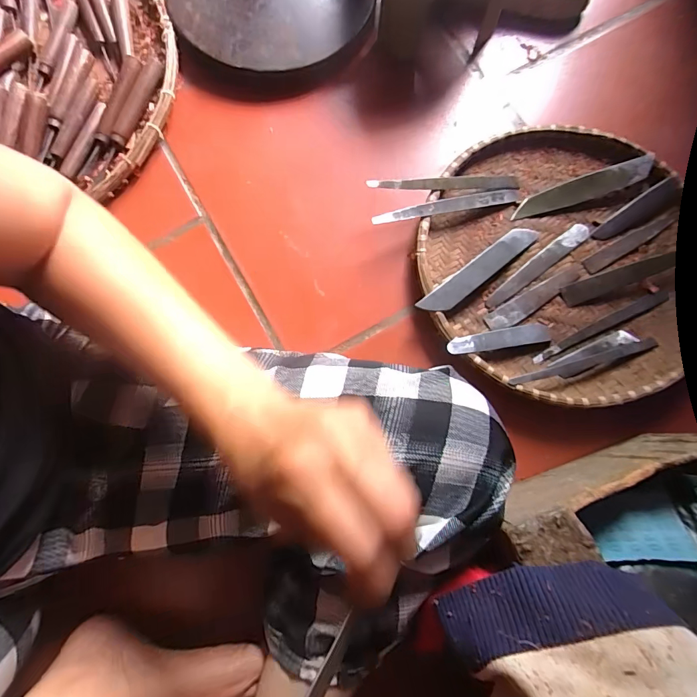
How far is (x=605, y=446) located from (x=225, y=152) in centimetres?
55.7

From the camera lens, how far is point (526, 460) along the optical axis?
1.468ft

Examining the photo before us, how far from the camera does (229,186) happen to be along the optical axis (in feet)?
1.672

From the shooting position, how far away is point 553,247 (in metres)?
0.492

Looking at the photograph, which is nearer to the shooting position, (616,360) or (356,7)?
(616,360)

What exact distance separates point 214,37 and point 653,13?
22.62 inches

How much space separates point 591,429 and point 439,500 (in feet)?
0.807

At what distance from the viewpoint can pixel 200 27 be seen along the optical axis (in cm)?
50.8

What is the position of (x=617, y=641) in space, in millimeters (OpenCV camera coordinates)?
(164, 179, 253)

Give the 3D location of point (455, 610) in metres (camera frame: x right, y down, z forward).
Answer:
(0.078, 0.192, 0.303)

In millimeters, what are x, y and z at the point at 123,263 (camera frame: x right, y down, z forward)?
(-148, -56, 272)

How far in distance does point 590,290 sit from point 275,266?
363 millimetres

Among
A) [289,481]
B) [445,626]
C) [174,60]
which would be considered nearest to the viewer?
[289,481]

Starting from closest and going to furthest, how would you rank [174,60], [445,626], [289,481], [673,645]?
[289,481]
[673,645]
[445,626]
[174,60]

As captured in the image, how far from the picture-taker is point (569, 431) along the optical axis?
45.5 cm

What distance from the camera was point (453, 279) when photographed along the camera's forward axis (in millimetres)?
464

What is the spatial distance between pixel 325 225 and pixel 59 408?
0.331 meters

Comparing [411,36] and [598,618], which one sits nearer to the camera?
[598,618]

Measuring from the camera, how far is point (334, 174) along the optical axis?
20.28 inches

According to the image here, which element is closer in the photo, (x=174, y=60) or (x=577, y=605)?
(x=577, y=605)

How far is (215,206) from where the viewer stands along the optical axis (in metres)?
0.505

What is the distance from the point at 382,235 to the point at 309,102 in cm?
20.3

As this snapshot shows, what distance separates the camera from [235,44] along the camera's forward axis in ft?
1.662
